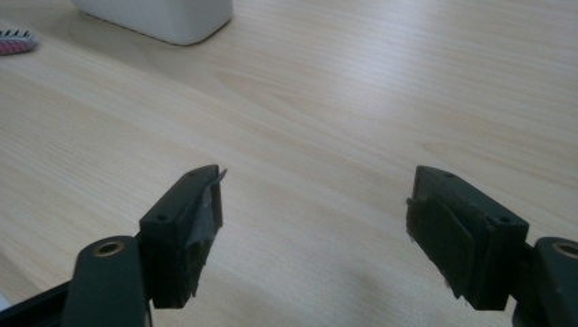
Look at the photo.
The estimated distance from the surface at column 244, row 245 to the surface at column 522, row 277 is 11 cm.
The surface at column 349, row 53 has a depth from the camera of 23 cm.
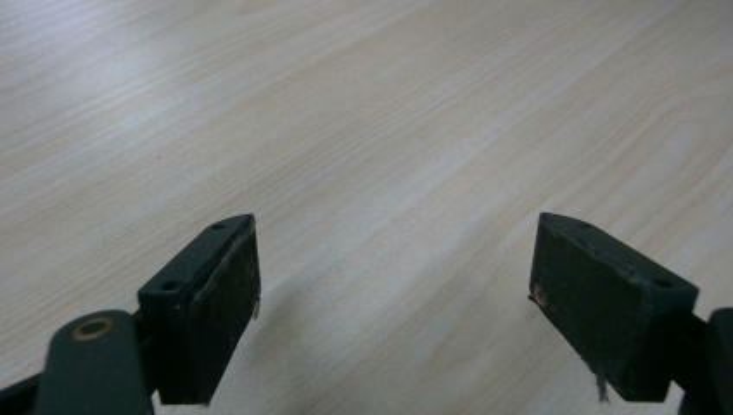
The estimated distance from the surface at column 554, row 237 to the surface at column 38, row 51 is 22 cm.
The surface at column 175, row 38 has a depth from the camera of 17 cm.
